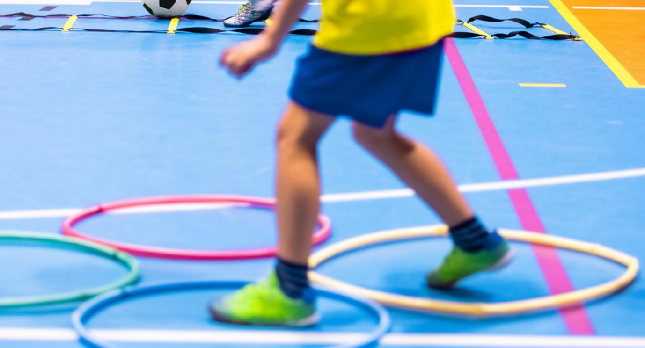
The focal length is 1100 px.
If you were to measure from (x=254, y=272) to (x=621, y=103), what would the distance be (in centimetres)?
340

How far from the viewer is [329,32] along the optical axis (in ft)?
11.3

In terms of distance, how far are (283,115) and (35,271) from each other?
1.20 meters

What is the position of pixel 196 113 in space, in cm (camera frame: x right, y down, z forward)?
(-72, -34, 621)

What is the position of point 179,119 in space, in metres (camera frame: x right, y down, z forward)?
(-0.80, -0.30, 6.09)

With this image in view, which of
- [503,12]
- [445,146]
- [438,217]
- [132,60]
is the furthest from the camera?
[503,12]

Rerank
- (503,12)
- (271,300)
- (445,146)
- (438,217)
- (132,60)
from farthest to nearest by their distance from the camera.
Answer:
(503,12)
(132,60)
(445,146)
(438,217)
(271,300)

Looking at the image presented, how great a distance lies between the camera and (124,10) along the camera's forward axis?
9068 mm

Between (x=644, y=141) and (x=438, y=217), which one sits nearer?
(x=438, y=217)

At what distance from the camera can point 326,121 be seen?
3.53m

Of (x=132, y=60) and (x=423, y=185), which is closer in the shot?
(x=423, y=185)

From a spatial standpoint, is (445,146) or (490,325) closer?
(490,325)

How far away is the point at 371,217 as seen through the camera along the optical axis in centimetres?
471

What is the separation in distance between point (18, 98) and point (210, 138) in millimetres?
1411

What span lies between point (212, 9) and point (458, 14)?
6.73ft

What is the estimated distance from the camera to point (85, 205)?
4.79 meters

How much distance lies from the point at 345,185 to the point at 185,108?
157 cm

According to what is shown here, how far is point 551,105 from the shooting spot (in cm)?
657

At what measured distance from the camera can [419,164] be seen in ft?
12.3

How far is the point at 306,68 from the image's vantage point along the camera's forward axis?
3.49m

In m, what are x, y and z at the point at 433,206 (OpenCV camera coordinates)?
(0.38, 0.11, 3.85)

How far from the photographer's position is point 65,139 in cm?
567

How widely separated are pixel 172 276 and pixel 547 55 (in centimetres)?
458
